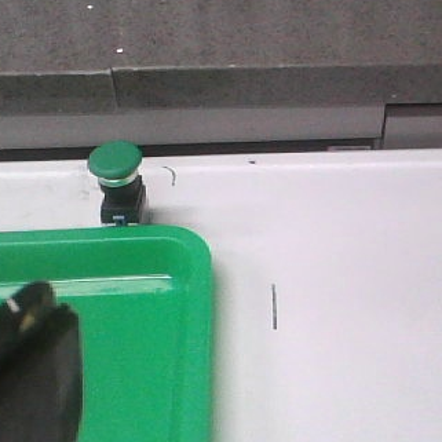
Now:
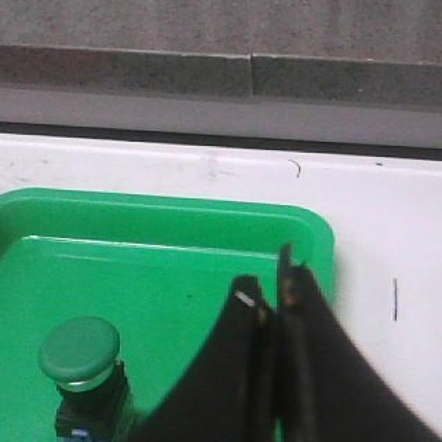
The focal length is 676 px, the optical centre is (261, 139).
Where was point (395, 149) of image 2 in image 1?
[267, 144]
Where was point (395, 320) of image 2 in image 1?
[275, 328]
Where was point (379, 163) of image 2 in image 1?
[252, 161]
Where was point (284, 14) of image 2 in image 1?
[143, 16]
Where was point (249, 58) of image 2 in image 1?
[109, 73]
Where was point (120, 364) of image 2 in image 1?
hidden
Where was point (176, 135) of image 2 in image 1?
[43, 151]
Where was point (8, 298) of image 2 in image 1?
out of view
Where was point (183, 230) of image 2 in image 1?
[57, 264]
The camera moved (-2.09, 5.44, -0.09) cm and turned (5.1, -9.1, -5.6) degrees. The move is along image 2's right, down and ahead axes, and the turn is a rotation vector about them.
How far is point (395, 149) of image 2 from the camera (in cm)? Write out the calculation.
In image 1: (267, 144)
Lens distortion: small
With the camera's turn undone = (267, 144) rotated by (-5.1, 9.1, 5.6) degrees = (372, 211)
Shift in y = 211 - 149 = 62 px
Pixels from centre = 211 - 139 = 72 px
Depth = (focal length · move down - pixels from centre · move ahead) / shift = (676 · 5.44 - 72 · (-0.09)) / 62 = (3677.44 - (-6.48)) / 62 = 3683.92 / 62 = 59.4 cm
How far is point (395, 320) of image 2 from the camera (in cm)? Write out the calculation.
In image 1: (275, 328)
Lens distortion: small
With the camera's turn undone = (275, 328) rotated by (-5.1, 9.1, 5.6) degrees = (363, 404)
Shift in y = 404 - 320 = 84 px
Pixels from centre = 404 - 139 = 265 px
Depth = (focal length · move down - pixels from centre · move ahead) / shift = (676 · 5.44 - 265 · (-0.09)) / 84 = (3677.44 - (-23.85)) / 84 = 3701.29 / 84 = 44.1 cm
